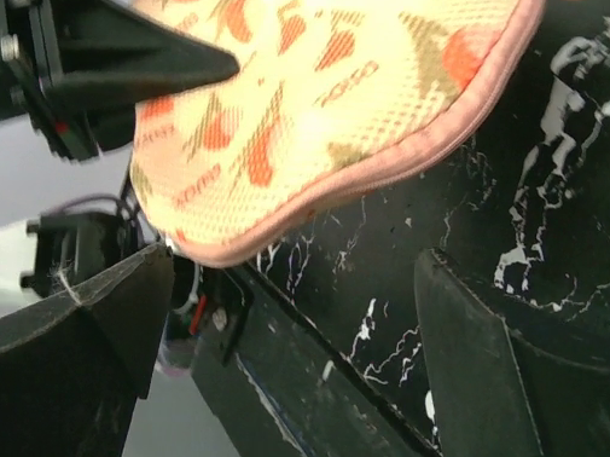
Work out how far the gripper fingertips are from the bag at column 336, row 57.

7.3 cm

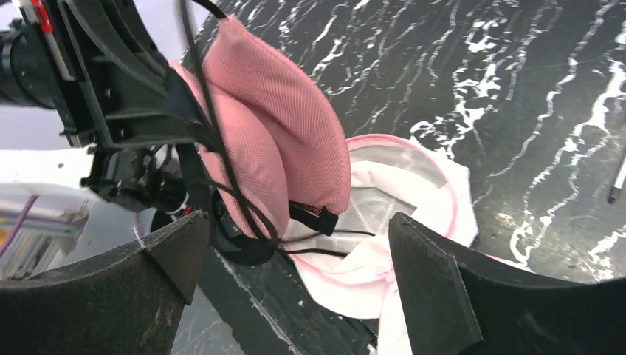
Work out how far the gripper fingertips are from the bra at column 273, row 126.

7.5 cm

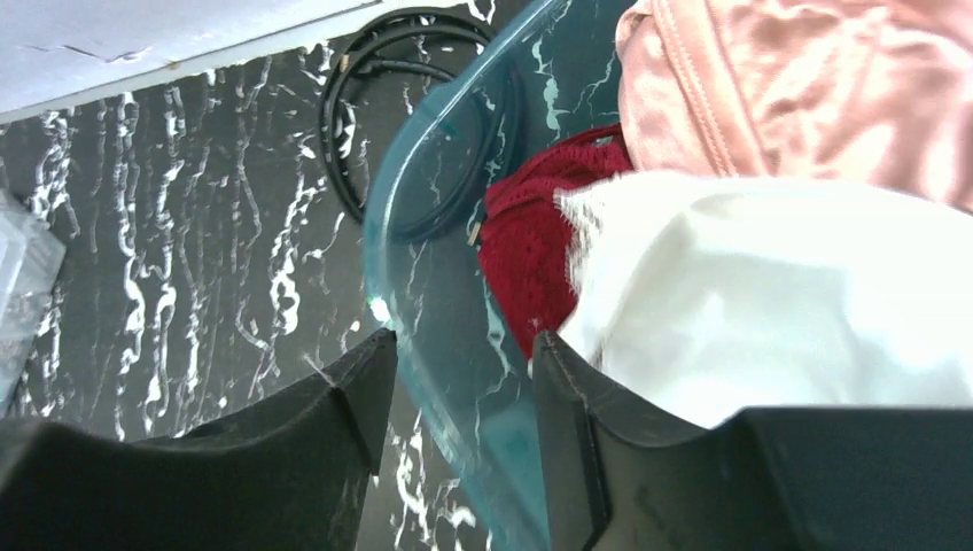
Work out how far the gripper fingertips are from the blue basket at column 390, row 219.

8.6 cm

